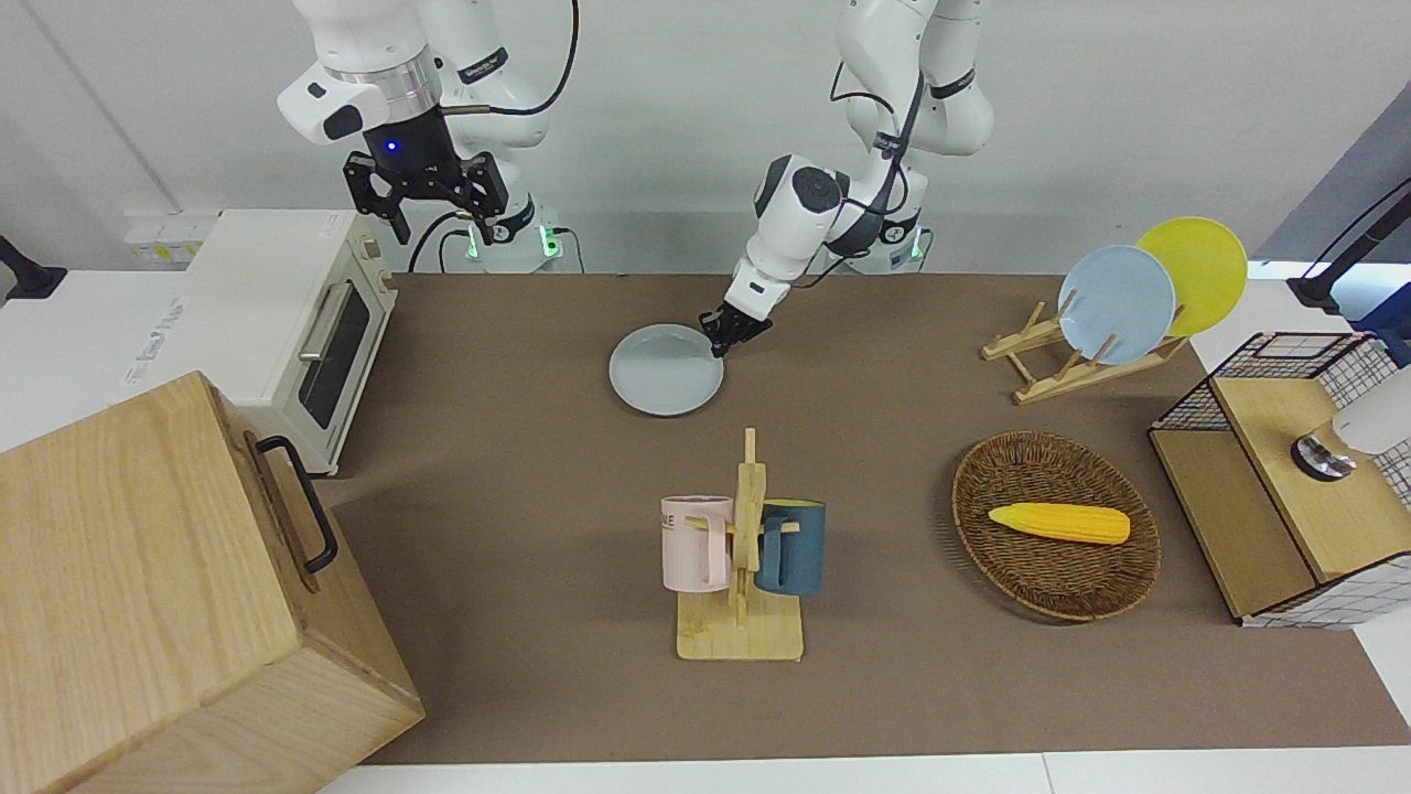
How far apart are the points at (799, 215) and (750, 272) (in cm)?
11.8
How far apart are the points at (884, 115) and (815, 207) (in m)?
0.186
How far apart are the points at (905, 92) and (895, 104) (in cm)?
1.8
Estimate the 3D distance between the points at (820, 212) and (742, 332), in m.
0.269
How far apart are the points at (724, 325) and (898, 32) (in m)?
0.453
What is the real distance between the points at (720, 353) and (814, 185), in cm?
34.2
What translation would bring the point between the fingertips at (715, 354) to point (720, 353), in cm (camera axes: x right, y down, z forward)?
0.7, -0.1, -2.1
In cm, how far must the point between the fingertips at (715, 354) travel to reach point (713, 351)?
2.5
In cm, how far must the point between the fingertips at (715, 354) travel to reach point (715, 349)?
2.8
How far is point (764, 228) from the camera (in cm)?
89.8
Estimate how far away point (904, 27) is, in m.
0.840
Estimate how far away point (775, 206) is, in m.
0.873
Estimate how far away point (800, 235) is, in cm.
86.9
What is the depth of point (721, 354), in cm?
112.1
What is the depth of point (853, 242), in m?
0.955
